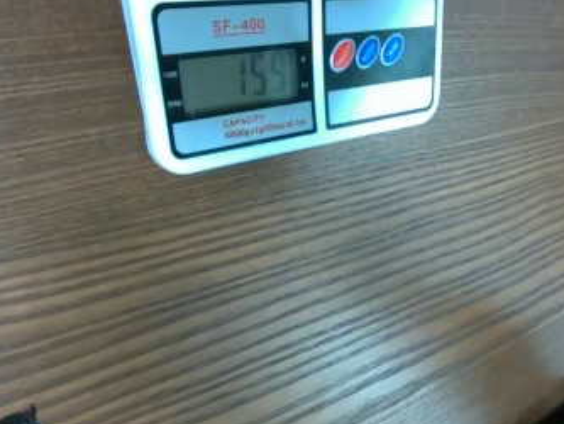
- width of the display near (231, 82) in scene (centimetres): 2.0
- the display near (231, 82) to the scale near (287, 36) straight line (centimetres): 3.0
